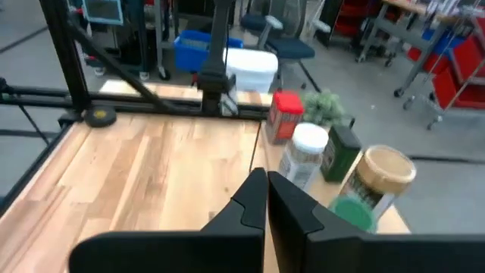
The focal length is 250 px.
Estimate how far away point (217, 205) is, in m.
0.514
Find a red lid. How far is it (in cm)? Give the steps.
Location: (289, 103)
Edge pixels: (275, 102), (301, 102)
Size in the image = 301 − 275 = 26 px
Physical size ≈ 4.7 cm
Depth = focal length × physical size / size in the image = 250 × 4.7 / 26 = 45.2 cm
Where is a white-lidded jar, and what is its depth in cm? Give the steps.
Location: (300, 162)
Edge pixels: (284, 149), (321, 161)
Size in the image = √((321 − 284)² + (161 − 149)²) = 39 px
Physical size ≈ 5.2 cm
Depth = focal length × physical size / size in the image = 250 × 5.2 / 39 = 33.3 cm
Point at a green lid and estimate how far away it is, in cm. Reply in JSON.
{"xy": [352, 211], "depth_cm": 23.1}
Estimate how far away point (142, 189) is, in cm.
52.0
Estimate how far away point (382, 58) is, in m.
4.369
